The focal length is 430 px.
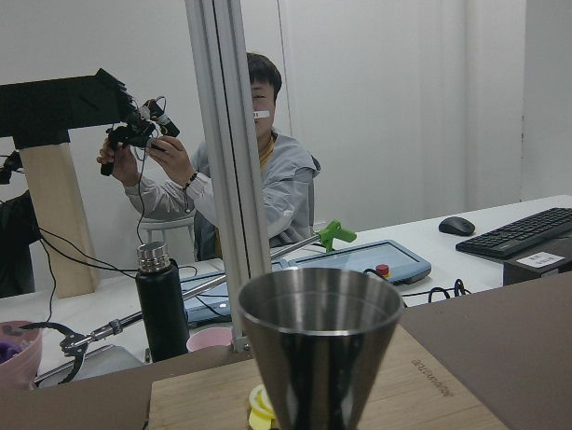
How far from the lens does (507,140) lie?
2.18m

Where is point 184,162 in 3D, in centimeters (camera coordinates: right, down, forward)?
(-27.6, -14.3, 118.4)

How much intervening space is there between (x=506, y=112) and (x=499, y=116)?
40 millimetres

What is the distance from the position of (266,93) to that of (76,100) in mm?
569

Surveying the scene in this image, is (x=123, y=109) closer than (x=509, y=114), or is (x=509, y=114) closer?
(x=123, y=109)

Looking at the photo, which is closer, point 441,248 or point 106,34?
point 441,248

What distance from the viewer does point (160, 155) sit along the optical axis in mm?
1153

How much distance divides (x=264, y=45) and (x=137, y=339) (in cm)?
194.5

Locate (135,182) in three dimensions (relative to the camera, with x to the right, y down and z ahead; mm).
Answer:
(-453, -98, 1302)

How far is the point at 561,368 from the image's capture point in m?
0.49

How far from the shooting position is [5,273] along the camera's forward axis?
1402 mm

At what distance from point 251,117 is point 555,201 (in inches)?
52.64

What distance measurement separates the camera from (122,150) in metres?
1.22

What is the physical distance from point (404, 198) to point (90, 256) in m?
2.11

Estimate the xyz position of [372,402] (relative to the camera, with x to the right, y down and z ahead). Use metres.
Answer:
(0.090, 0.195, 0.450)

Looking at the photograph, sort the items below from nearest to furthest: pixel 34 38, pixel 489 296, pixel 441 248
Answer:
pixel 489 296 → pixel 441 248 → pixel 34 38

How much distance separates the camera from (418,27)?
2.58 m

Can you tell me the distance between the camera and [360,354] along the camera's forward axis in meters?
0.16

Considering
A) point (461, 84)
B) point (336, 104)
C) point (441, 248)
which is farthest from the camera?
point (336, 104)

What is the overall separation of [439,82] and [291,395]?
2676 mm

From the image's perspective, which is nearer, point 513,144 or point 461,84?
point 513,144

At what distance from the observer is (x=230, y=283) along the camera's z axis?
0.56m

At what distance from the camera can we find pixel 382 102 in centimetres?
263.4
